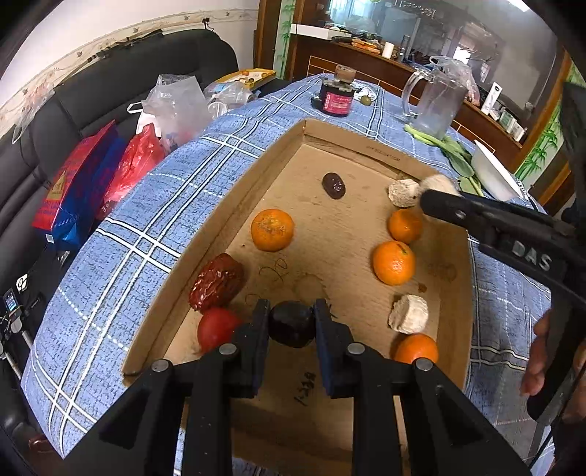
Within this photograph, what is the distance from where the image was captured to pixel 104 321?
117 mm

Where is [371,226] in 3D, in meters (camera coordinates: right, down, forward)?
(0.075, -0.019, 0.203)

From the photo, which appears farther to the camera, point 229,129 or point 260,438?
point 229,129

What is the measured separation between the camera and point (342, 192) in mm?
208

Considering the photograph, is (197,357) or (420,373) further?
(197,357)

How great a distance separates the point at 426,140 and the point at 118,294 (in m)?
0.501

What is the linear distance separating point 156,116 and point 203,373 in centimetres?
70.3

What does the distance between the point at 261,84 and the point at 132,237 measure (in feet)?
3.375

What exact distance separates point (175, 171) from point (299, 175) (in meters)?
0.132

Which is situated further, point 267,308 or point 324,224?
point 324,224

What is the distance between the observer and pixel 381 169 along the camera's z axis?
0.249m

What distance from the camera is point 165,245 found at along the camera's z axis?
162mm

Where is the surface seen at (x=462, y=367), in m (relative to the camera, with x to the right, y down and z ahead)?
(0.123, 0.087, 0.110)

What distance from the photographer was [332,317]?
0.498ft

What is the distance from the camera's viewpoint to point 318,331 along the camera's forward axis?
0.099 m

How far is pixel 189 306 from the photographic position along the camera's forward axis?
14.1 centimetres

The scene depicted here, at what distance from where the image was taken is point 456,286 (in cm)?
16.0

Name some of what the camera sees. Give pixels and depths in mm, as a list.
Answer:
- dark round fruit [291, 322]: 107 mm
- blue checked tablecloth [147, 205]: 174 mm
